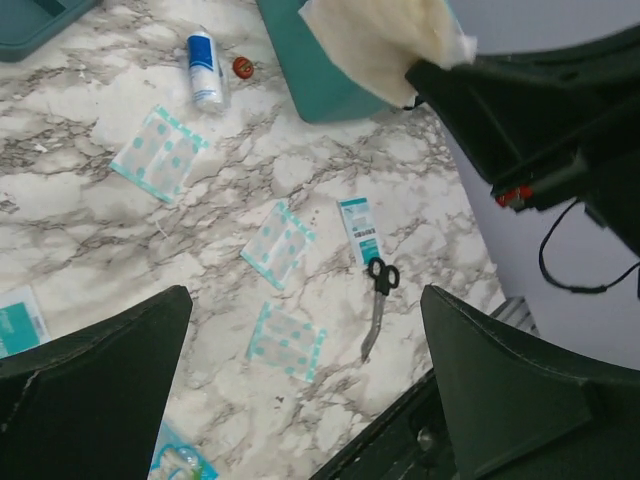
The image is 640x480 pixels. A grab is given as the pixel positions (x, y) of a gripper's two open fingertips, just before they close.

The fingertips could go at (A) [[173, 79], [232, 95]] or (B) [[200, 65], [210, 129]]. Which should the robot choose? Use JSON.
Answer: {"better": "A", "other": "finger_hits_object"}

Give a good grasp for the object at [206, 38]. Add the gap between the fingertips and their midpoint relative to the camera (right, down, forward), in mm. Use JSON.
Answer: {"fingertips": [[178, 74], [227, 83]], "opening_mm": 58, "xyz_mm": [-136, -189, 444]}

